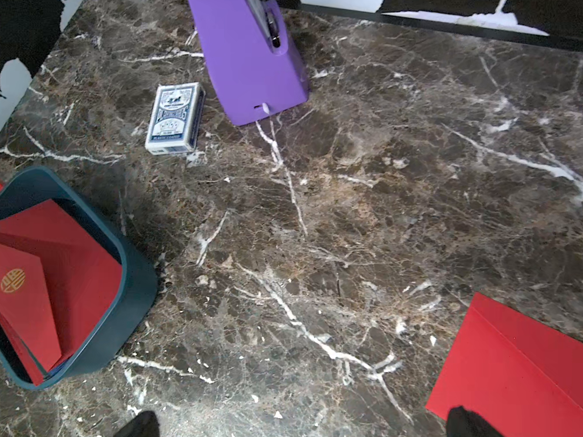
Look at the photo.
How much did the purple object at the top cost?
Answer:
I can't tell its price from the photo.
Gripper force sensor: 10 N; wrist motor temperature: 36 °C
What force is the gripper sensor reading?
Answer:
10 N
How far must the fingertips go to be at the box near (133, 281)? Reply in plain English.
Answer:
The box near (133, 281) is located 0.280 m from the end effector's fingertips.
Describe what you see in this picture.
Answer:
A brown marble-patterned surface holds a small blue and white card box, a purple object, a dark teal bin with red envelopes in it, and a red envelope-like item at the lower right.
